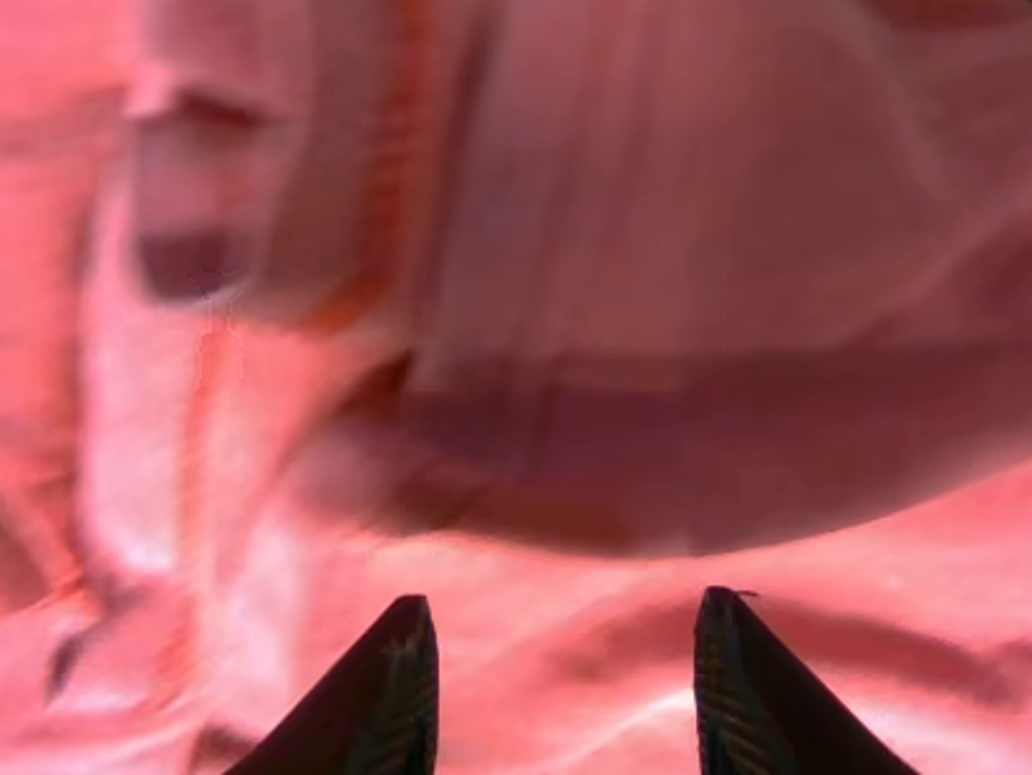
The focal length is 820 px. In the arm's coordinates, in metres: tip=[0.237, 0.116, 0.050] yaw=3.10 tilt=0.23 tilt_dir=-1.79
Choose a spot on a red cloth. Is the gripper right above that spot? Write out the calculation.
Red cloth: pixel (856, 256)
Where the gripper would land: (552, 541)
Offset right in the image ≈ 0.044 m
Offset up in the image ≈ 0.044 m
Image right, in the arm's axes = (cos(yaw), sin(yaw)) = (cos(3.10), sin(3.10)) = (-0.999, 0.042)
Image up, in the arm's axes = (-sin(yaw), cos(yaw)) = (-0.042, -0.999)
Move = offset right · image right + offset up · image up = 0.044 · (-0.999, 0.042) + 0.044 · (-0.042, -0.999) = (-0.046, -0.042) m
Target = tip + move = (0.237, 0.116) + (-0.046, -0.042) = (0.191, 0.074) m
Distance to move = √((-0.046)² + (-0.042)²) = 0.062 m
Lined up (within 0.02 m)? 0.062 ≥ 0.02, so no
